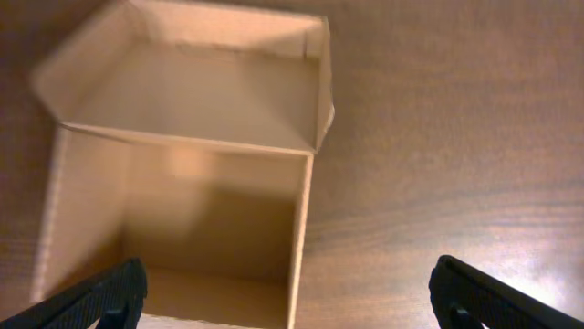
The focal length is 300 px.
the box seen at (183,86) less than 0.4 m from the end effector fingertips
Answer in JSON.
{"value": true}
